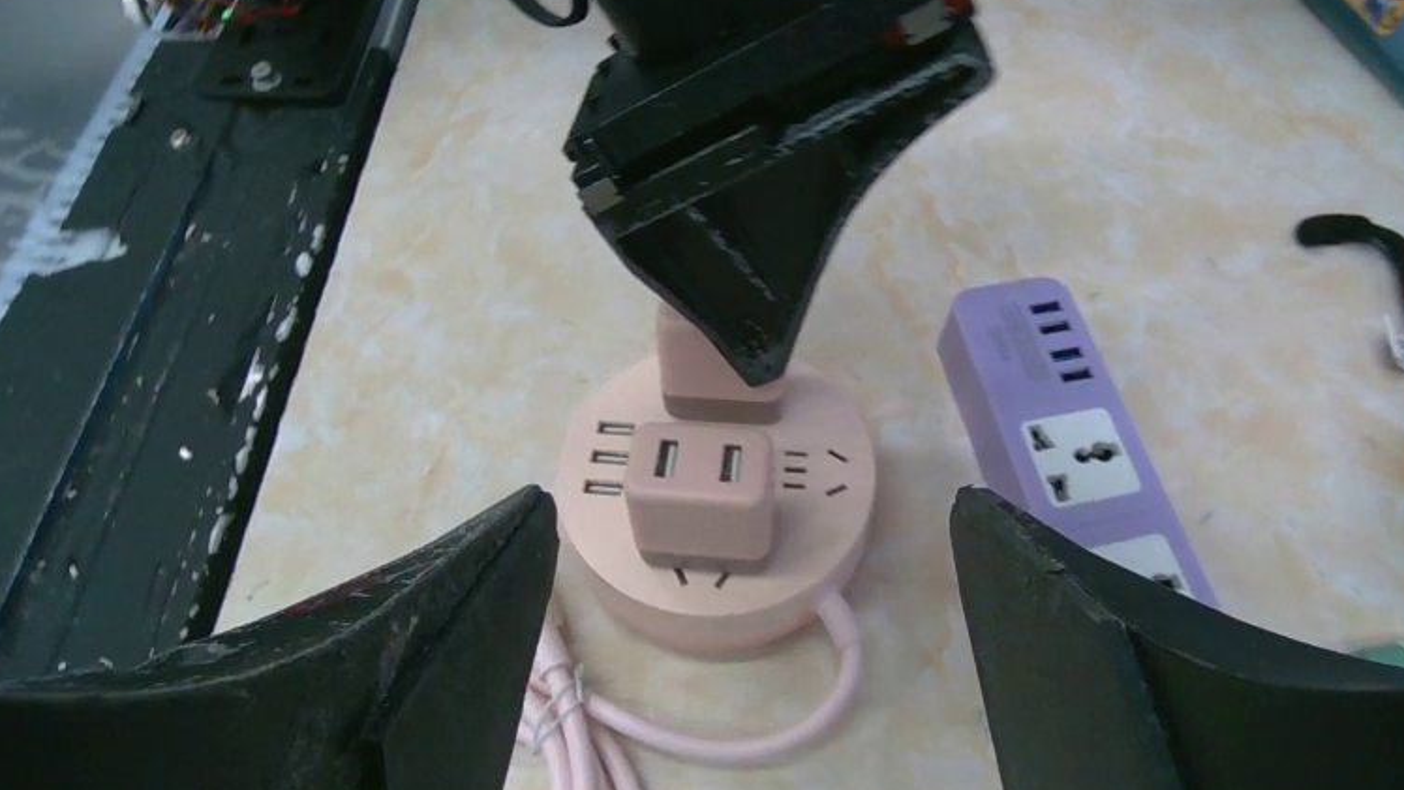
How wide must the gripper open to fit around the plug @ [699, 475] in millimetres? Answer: About 42 millimetres, judging by the image.
